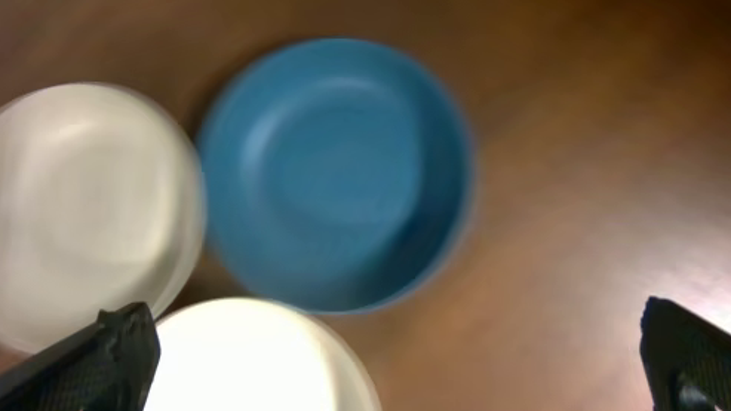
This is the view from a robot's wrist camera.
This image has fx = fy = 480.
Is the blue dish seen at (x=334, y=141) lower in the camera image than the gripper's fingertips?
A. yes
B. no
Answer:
B
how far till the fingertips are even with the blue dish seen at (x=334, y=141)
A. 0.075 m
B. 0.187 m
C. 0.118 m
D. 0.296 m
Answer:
D
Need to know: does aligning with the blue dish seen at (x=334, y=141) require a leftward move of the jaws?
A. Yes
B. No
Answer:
A
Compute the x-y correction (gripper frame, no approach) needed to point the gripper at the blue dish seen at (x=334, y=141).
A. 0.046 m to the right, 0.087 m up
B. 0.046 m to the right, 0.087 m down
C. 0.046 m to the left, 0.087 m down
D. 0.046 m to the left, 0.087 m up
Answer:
C
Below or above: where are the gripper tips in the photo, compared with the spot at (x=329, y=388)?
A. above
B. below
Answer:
A
